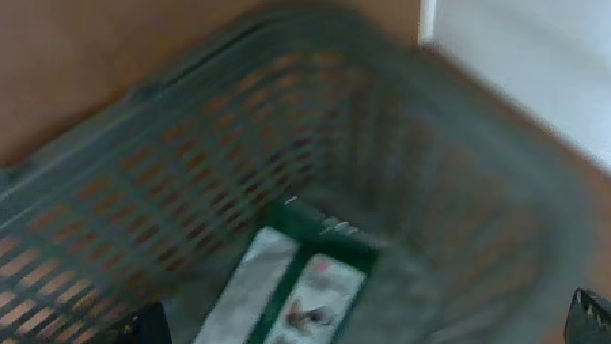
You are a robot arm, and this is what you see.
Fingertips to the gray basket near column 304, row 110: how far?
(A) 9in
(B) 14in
(B)
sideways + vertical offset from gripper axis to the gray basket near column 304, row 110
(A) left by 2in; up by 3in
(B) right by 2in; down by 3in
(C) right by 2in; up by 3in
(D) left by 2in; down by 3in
(D)
